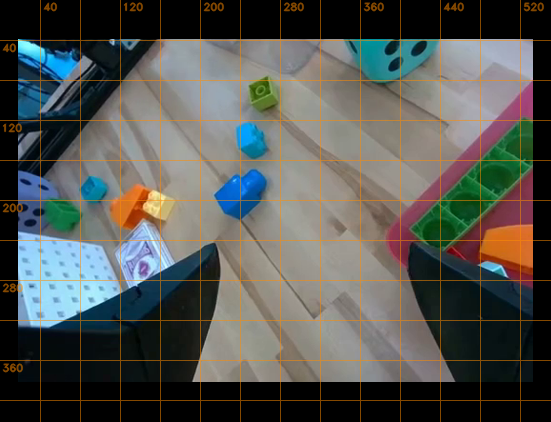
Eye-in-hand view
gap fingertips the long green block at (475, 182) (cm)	19.8
